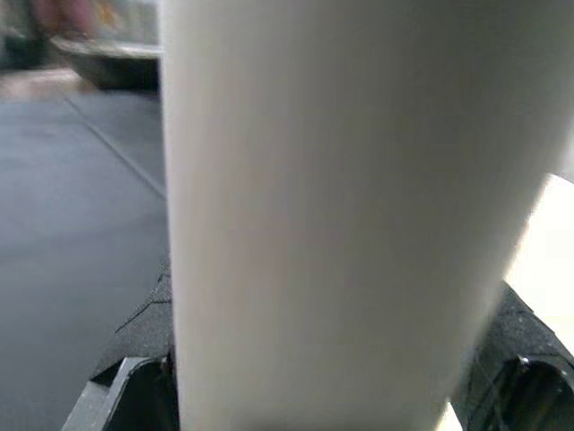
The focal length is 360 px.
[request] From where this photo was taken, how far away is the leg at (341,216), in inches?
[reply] The camera is 2.0 inches from the leg at (341,216).
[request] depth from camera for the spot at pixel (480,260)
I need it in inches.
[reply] Maybe 2.2 inches.
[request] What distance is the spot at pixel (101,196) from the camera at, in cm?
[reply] It's roughly 37.4 centimetres from the lens.
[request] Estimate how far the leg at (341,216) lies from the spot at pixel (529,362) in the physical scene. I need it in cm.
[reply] Roughly 4.1 centimetres in a straight line.
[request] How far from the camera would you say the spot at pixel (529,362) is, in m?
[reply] It's about 0.060 metres away.
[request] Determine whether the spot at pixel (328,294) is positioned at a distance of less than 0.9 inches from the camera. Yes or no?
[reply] no
